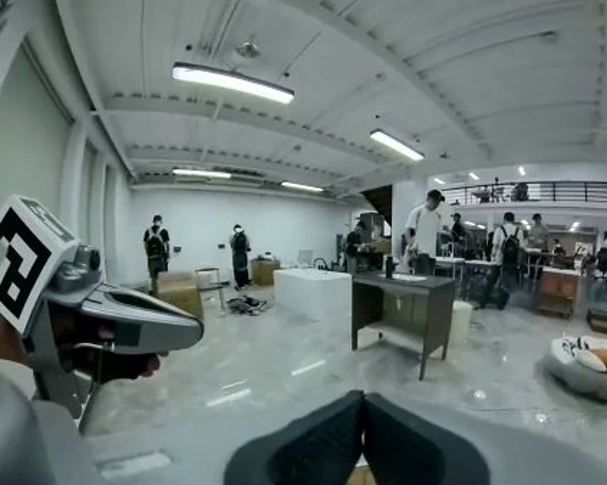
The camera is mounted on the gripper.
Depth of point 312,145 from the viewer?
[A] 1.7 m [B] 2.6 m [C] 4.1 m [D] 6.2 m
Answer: C
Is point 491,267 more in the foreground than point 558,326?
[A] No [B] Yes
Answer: A
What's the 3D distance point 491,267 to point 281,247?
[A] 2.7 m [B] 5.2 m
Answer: B
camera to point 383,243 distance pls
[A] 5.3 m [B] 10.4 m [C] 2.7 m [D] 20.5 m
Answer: A
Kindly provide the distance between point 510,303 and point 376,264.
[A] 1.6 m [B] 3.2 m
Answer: B
